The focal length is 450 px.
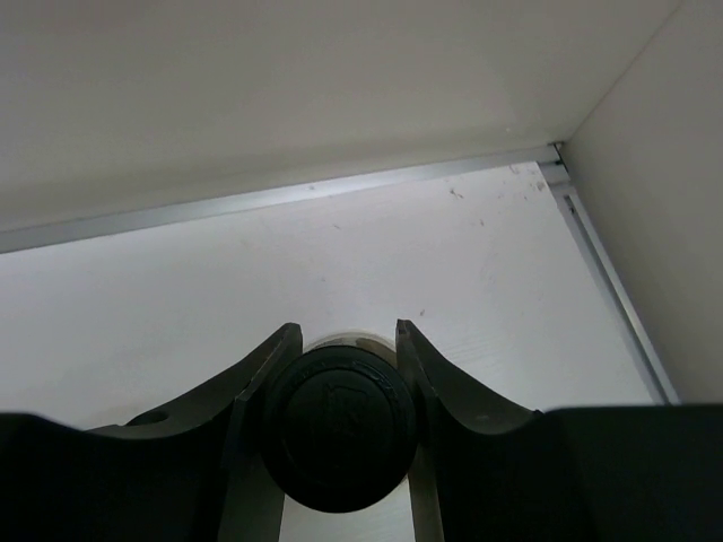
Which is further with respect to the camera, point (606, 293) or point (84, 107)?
point (606, 293)

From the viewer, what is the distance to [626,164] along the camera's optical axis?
455 mm

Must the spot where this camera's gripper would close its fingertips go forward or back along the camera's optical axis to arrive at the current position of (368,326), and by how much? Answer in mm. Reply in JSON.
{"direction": "forward", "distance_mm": 254}

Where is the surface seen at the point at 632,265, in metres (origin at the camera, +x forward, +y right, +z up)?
(0.471, 0.287, 0.010)

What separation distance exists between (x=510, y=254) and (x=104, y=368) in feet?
1.26

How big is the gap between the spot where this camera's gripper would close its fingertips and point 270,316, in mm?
259

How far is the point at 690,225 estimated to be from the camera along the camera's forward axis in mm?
401

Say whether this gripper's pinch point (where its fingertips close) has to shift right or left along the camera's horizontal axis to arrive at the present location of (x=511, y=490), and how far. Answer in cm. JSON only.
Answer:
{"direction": "right", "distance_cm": 1.9}

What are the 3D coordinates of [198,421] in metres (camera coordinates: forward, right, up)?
(0.071, -0.026, -0.023)

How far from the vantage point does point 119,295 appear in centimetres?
38.6

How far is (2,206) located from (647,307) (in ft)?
2.04

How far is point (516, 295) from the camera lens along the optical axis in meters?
0.43

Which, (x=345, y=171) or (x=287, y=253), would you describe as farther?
(x=345, y=171)

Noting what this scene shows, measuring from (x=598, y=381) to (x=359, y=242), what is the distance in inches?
10.20

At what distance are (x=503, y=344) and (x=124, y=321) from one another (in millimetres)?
337

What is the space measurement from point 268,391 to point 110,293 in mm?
354

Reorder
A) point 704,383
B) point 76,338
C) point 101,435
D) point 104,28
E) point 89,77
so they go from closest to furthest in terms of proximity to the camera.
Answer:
1. point 101,435
2. point 104,28
3. point 89,77
4. point 76,338
5. point 704,383

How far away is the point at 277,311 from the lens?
398 mm

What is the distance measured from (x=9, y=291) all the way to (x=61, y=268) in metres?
0.04

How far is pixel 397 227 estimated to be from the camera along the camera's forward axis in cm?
44.8

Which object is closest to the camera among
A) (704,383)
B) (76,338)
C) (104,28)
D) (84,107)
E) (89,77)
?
(104,28)

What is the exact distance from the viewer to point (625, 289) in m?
0.47

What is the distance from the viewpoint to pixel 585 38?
0.38 metres

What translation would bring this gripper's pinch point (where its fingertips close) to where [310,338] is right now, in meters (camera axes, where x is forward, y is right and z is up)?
(0.243, -0.042, -0.036)

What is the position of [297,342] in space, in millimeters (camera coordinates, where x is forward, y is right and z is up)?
(137, -20, -21)

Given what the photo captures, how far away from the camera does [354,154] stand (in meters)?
0.45
